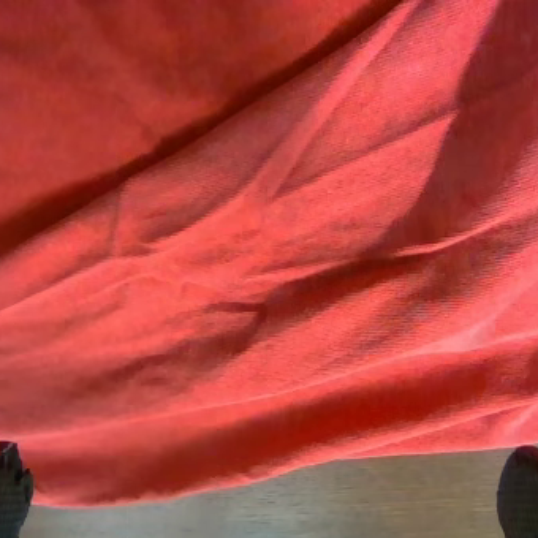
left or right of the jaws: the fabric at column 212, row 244 To grasp the fabric, the jaws have to slide left.
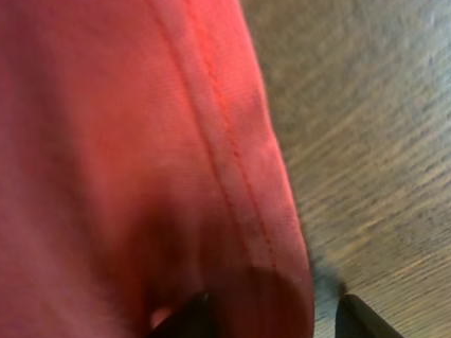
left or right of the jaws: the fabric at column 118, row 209 To grasp the fabric, the jaws have to slide left.
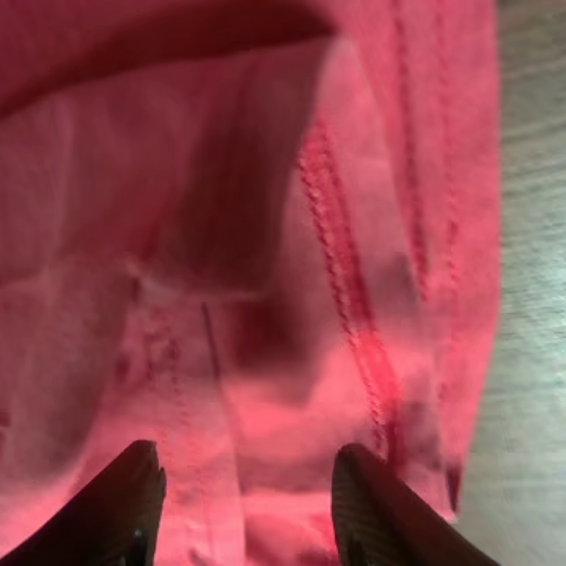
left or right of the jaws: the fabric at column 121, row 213 To grasp the fabric, the jaws have to slide left.
